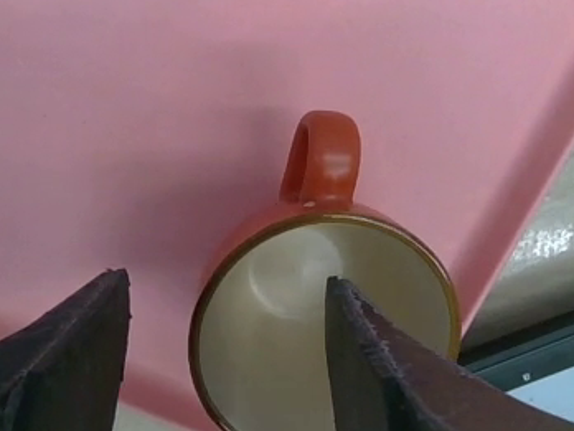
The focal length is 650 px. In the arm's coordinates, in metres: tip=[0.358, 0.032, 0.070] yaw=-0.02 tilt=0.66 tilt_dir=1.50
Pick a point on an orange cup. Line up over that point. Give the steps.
Orange cup: at (256, 337)
Where the gripper would land: (225, 288)
Error right in the picture ≈ 0.007 m
Error up in the picture ≈ -0.013 m
Picture right, in the arm's axes = (cos(yaw), sin(yaw)) = (cos(-0.02), sin(-0.02)) = (1.000, -0.020)
Picture up, in the arm's axes = (-sin(yaw), cos(yaw)) = (0.020, 1.000)
Move = error right * picture right + error up * picture up = 0.007 * (1.000, -0.020) + (-0.013) * (0.020, 1.000) = (0.007, -0.013) m
Target = tip + move = (0.358, 0.032) + (0.007, -0.013) = (0.365, 0.019) m
Distance to move = sqrt(0.007^2 + (-0.013)^2) = 0.015 m
Lined up to begin with (within 0.02 m)? 0.015 < 0.02, so yes
